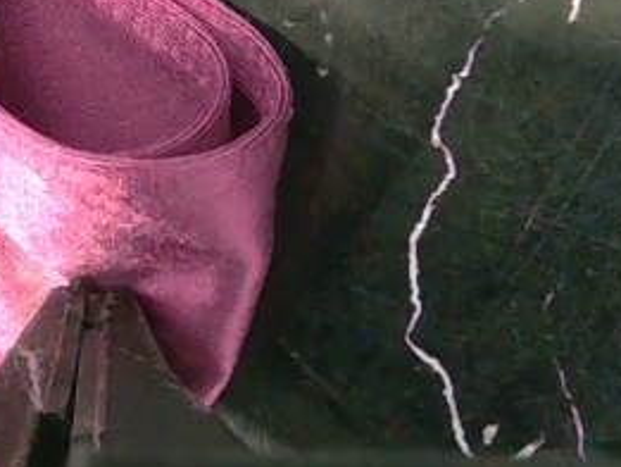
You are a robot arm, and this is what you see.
Q1. How far does the point at (322, 382) sit from the point at (63, 151)?
[A] 4.6 cm [B] 8.1 cm [C] 14.2 cm [D] 24.8 cm
A1. A

Q2. How far is the point at (355, 215) from me, looking through this camera?
[A] 13.0 cm [B] 8.7 cm
A2. A

Q3. closer one? the point at (184, 163) / the point at (17, 411)
[A] the point at (17, 411) [B] the point at (184, 163)
A3. A

Q4. What is the true 3D distance from the point at (186, 5) to the point at (355, 215)?
[A] 5.8 cm [B] 3.4 cm
A4. B

Q5. Estimate how far the point at (17, 411) lies from the point at (384, 210) in the physical scene.
[A] 3.1 cm [B] 5.4 cm
A5. B

Q6. How far does the camera sit from the point at (186, 5)?
[A] 12.9 cm [B] 1.5 cm [C] 6.3 cm [D] 3.1 cm
A6. A

